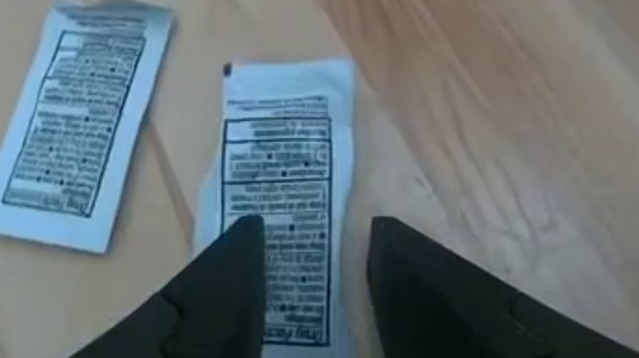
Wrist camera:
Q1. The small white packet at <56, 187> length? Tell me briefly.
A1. About 42 mm.

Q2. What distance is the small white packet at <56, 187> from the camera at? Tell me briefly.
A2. 97 mm or so.

